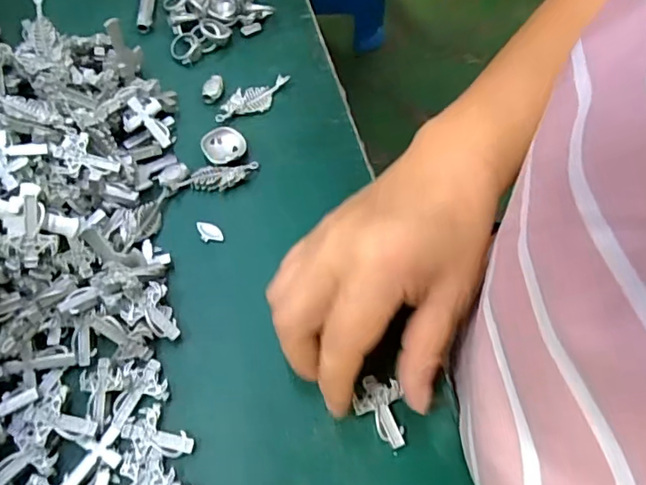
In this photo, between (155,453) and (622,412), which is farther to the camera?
(155,453)

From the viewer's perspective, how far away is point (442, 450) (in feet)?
0.87

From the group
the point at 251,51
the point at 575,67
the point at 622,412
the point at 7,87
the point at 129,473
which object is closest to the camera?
the point at 622,412

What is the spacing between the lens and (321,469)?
25.7cm

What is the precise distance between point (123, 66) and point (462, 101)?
0.21 metres

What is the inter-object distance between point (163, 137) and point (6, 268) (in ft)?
0.40

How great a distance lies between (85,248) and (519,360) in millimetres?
215

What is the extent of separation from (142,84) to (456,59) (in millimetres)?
1136

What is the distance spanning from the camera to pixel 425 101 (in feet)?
4.02

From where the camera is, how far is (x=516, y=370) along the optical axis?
0.675 ft

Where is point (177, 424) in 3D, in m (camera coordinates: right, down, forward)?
(-0.071, 0.089, 0.259)

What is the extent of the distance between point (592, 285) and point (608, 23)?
9.6 cm

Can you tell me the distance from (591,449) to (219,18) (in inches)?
13.49

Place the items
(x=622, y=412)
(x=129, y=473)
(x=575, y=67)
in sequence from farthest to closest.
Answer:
(x=129, y=473), (x=575, y=67), (x=622, y=412)

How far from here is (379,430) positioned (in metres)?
0.26

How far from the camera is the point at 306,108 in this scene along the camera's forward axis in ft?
1.19

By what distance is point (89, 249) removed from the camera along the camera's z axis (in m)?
0.28

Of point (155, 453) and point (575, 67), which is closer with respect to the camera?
point (575, 67)

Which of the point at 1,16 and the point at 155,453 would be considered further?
the point at 1,16

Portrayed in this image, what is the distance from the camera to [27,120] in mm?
288

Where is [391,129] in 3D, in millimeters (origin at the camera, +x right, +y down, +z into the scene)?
(145, -242, 1162)

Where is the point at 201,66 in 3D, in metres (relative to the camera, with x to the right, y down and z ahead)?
(-0.085, -0.123, 0.370)

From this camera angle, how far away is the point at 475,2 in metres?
1.41
